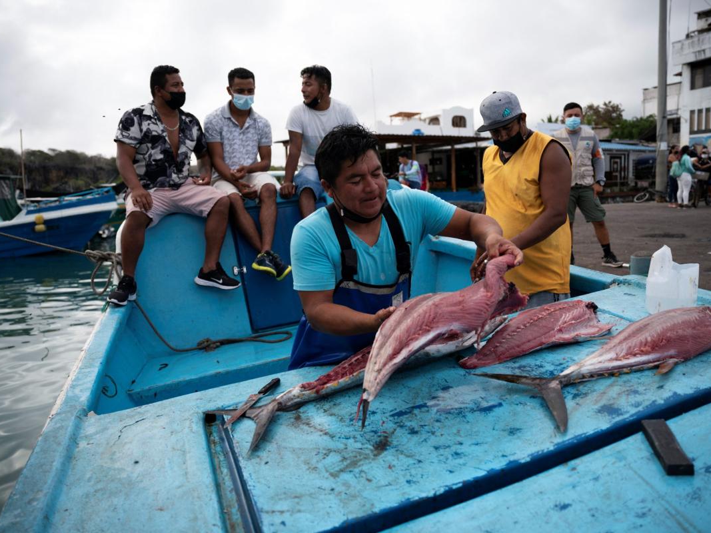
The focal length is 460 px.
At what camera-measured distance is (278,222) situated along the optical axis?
5.35 meters

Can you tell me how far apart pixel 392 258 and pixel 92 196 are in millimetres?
20976

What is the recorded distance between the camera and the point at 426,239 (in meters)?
5.26

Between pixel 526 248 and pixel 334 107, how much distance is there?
133 inches

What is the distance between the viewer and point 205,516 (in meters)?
1.39

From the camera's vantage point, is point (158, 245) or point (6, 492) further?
point (158, 245)

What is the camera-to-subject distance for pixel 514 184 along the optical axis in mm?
3253

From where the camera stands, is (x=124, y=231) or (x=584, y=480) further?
(x=124, y=231)

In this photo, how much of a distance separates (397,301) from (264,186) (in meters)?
3.04

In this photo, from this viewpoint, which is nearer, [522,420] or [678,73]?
[522,420]

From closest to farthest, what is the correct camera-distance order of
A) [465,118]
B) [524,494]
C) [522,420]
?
[524,494], [522,420], [465,118]

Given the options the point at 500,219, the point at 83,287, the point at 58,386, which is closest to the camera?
the point at 500,219

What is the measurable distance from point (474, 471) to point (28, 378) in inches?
269

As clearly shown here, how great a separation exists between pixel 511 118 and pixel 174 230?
360 centimetres

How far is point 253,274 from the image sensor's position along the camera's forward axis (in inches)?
204

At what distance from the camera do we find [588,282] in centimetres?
362

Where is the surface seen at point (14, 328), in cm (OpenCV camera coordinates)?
(-648, 117, 897)

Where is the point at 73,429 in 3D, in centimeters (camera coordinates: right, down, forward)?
(-115, 67, 191)

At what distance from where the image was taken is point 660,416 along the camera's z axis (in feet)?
5.36

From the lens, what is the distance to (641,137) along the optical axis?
39344 mm

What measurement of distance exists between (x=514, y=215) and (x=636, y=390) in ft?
5.71

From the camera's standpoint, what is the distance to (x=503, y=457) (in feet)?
4.87

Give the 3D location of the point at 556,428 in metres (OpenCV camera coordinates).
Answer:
(0.71, 0.58, 1.60)
